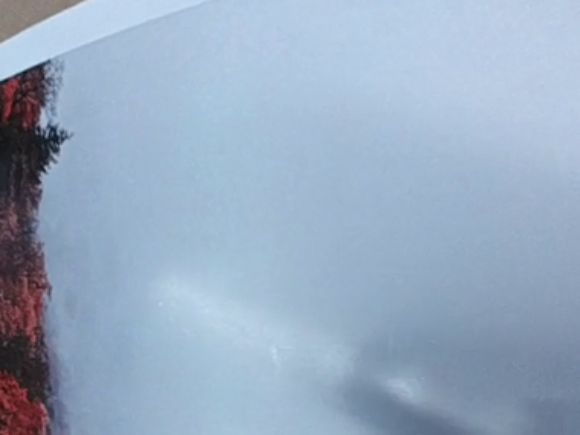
the point at (275, 136) z distance from camera - 0.131 meters.
closest between the point at (267, 232) and the point at (512, 257) - The point at (512, 257).
the point at (397, 176) camera range - 0.116 meters.
shallower of the point at (19, 422) and the point at (406, 22) - The point at (406, 22).
the point at (77, 168) distance to camera - 0.168 meters.
distance the point at (275, 136) to the point at (512, 257) - 0.064 meters.
